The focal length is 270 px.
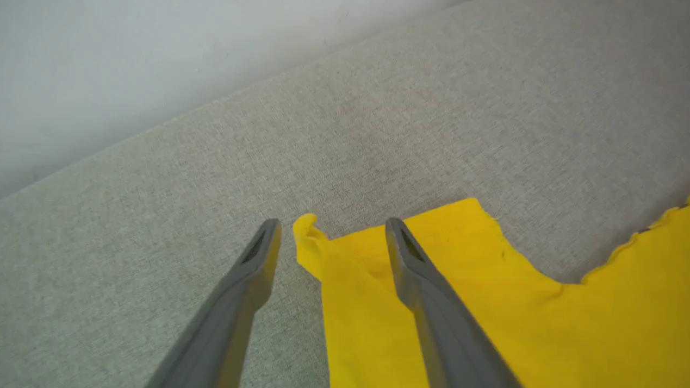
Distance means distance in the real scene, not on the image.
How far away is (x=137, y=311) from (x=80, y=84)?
224 millimetres

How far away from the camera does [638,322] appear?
0.439 ft

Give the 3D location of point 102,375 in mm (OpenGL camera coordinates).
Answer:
(-112, -84, -119)

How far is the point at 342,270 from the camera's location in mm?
132

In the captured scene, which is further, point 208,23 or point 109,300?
point 208,23

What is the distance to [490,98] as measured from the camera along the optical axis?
190mm

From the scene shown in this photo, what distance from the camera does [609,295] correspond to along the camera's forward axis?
13.8 cm

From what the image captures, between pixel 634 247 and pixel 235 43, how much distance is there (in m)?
0.348

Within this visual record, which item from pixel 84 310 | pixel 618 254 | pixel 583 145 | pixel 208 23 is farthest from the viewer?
pixel 208 23

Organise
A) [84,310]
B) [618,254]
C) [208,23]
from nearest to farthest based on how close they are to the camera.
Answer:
[84,310] → [618,254] → [208,23]

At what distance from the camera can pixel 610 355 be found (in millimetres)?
127

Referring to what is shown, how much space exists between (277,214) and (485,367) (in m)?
0.120

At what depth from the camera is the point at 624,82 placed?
20.7 centimetres

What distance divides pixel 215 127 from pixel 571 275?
0.229m

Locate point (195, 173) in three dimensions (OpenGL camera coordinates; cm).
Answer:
(-8.9, 1.2, -15.8)

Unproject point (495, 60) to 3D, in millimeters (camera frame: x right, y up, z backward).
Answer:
(118, 105, -206)

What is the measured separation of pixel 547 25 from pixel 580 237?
19.7 cm

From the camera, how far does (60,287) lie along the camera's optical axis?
0.431 feet

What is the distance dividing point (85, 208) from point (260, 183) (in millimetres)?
100

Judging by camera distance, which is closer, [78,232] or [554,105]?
[78,232]

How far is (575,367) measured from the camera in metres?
0.123

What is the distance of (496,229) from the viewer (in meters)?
0.147

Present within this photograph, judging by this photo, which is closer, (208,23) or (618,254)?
(618,254)
